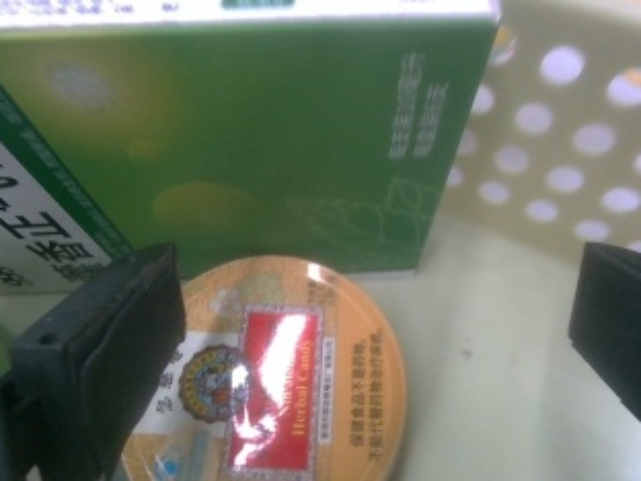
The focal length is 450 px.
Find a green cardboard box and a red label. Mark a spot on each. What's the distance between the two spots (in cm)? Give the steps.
Green cardboard box: at (222, 122), depth ≈ 8.3 cm
Red label: at (272, 434), depth ≈ 10.3 cm
Gap in the image plane ≈ 6.8 cm
Depth gap = 10.3 − 8.3 = 2.0 cm
Total distance = √(gap in the image plane² + depth gap²) = √(6.8² + 2.0²) = 7.1 cm
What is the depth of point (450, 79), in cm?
7.7
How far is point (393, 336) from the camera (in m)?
0.114
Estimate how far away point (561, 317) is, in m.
0.140
